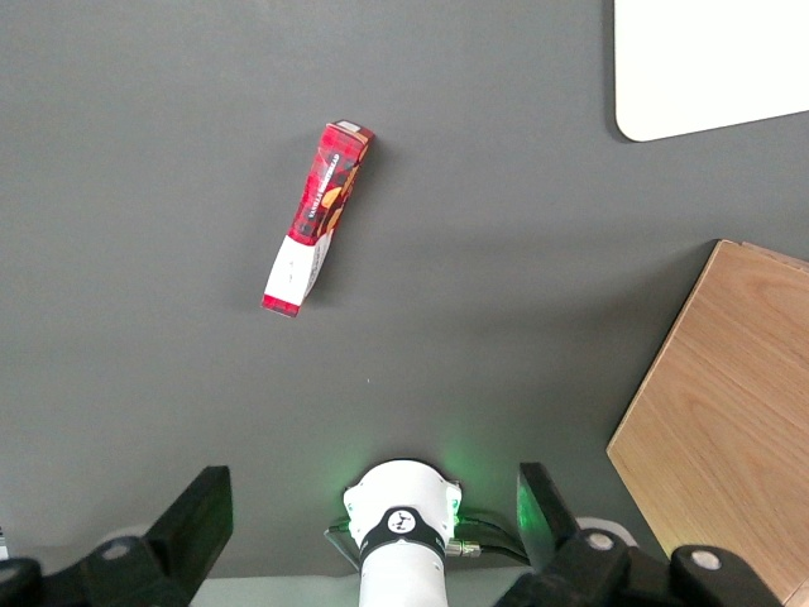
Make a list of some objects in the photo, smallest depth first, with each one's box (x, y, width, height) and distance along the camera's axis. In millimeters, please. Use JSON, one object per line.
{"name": "red and white box", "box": [263, 120, 111, 197], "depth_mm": 490}
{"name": "white board", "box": [614, 0, 195, 142], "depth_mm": 534}
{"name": "wooden box", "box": [608, 242, 201, 365], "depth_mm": 543}

